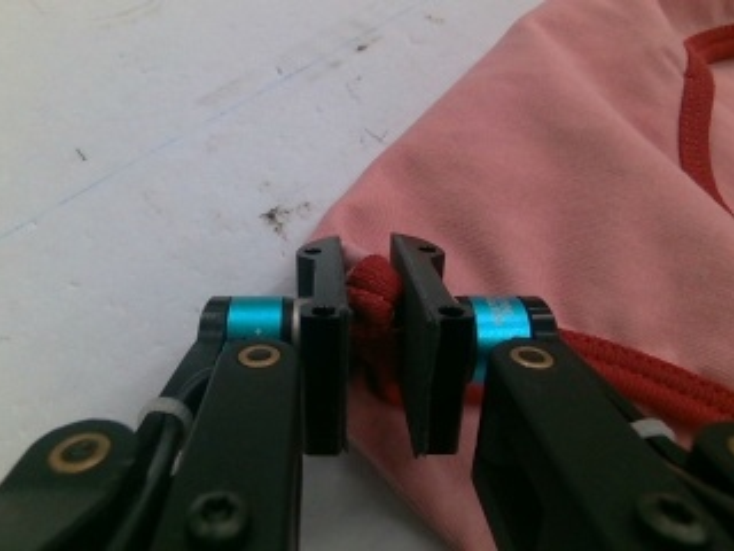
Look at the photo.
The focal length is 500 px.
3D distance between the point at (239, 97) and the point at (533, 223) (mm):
95
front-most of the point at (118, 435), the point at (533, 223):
point at (118, 435)
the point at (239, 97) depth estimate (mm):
150
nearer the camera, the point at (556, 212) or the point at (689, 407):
point at (689, 407)
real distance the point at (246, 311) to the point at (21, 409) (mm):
56
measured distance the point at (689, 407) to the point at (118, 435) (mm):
90
